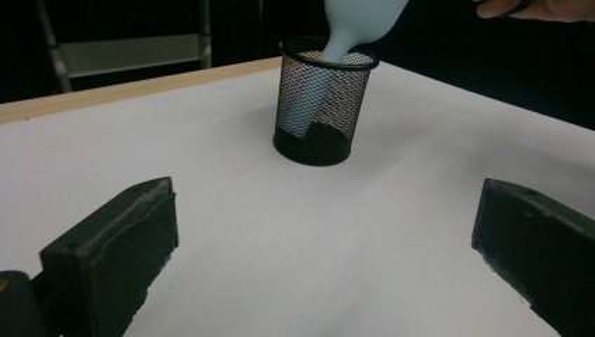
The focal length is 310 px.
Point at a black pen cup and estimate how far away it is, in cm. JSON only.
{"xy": [320, 86], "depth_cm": 25.1}
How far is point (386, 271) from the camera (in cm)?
20.8
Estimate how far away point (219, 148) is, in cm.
29.8
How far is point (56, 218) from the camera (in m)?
0.203
